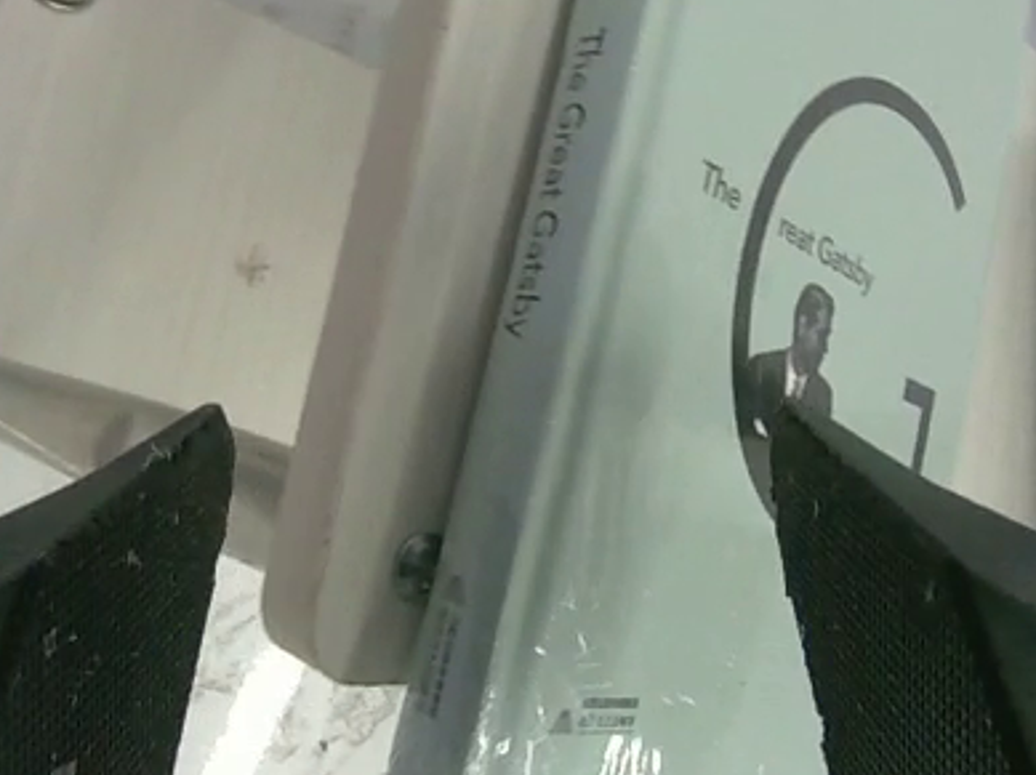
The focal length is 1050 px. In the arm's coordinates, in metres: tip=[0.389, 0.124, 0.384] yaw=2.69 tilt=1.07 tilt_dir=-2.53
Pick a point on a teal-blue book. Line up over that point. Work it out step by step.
Teal-blue book: at (816, 187)
Going straight down, the gripper lands at: (395, 402)
Gap right in the picture ~ 0.089 m
Gap up in the picture ~ 0.038 m
Picture right, in the arm's axes = (cos(yaw), sin(yaw)) = (cos(2.69), sin(2.69)) = (-0.900, 0.436)
Picture up, in the arm's axes = (-sin(yaw), cos(yaw)) = (-0.436, -0.900)
Move = gap right * picture right + gap up * picture up = 0.089 * (-0.900, 0.436) + 0.038 * (-0.436, -0.900) = (-0.097, 0.005) m
Goal = tip + move = (0.389, 0.124) + (-0.097, 0.005) = (0.292, 0.129) m
Length of the move = sqrt((-0.097)**2 + 0.005**2) = 0.097 m
Already lined up (within 0.02 m)? 0.097 >= 0.02, so no
